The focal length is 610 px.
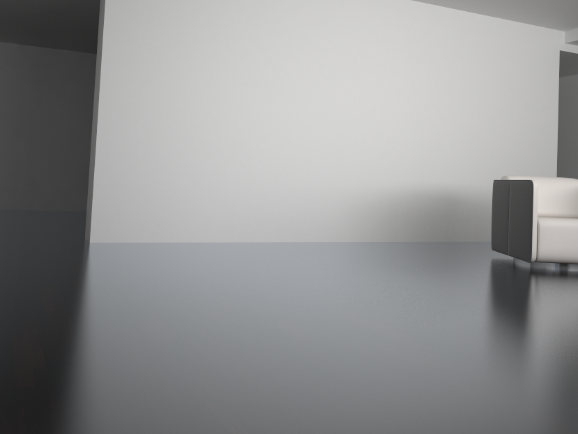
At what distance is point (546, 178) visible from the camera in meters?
5.18

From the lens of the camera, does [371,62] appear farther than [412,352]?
Yes

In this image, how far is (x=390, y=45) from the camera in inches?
240

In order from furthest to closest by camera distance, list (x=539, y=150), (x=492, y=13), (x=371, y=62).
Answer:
(x=539, y=150), (x=492, y=13), (x=371, y=62)

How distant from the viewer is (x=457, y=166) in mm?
6544

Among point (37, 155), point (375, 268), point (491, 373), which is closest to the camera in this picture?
point (491, 373)

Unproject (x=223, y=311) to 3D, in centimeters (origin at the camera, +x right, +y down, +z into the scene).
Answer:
(-28, 40, 270)

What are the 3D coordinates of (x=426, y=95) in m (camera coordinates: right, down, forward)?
(1.44, -1.26, 6.31)

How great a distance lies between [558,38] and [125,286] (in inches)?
240

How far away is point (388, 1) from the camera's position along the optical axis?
6.04m

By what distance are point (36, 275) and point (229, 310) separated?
1.27 metres

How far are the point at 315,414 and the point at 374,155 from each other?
4.71 metres

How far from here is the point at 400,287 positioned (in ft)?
11.6

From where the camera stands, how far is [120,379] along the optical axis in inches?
69.9

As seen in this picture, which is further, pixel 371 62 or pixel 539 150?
pixel 539 150

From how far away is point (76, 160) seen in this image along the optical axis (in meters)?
8.71

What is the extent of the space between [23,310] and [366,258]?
2.79 m

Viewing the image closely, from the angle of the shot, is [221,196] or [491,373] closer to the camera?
[491,373]

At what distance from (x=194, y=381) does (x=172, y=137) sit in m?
3.69

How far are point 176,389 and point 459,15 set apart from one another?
581 cm

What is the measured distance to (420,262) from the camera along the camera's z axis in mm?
4686

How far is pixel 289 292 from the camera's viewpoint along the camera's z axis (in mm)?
3213

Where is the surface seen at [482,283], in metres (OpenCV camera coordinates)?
(1.18, 0.40, 3.80)
